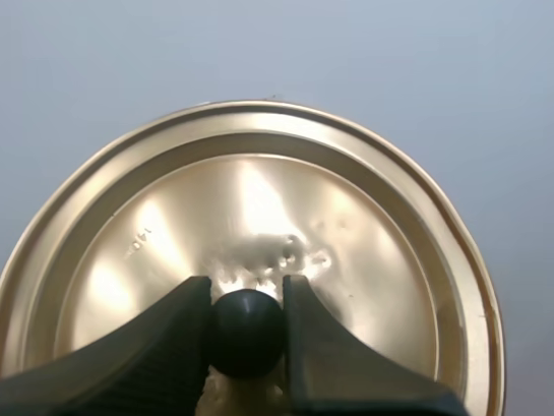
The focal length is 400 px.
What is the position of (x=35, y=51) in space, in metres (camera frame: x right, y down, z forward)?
(-0.168, -0.109, 0.274)

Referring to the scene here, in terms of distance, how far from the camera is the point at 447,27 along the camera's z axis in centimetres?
28.1

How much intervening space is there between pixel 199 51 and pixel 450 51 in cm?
18.2

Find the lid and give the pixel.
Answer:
(384, 257)

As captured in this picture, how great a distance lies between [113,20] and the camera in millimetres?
282

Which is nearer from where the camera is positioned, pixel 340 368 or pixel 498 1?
pixel 340 368

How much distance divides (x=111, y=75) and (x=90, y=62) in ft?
0.060

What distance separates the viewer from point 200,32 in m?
0.283

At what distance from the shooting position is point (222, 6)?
0.944 ft

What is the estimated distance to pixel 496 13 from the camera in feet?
0.928

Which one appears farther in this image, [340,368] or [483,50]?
[483,50]

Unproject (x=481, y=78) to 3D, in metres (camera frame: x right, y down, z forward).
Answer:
(0.147, -0.093, 0.276)

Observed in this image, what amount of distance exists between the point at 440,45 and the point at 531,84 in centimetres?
7.1

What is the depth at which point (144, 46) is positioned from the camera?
280 millimetres

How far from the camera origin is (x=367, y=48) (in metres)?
0.281

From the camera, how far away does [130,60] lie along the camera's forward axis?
10.92 inches

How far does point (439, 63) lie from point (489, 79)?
0.038m
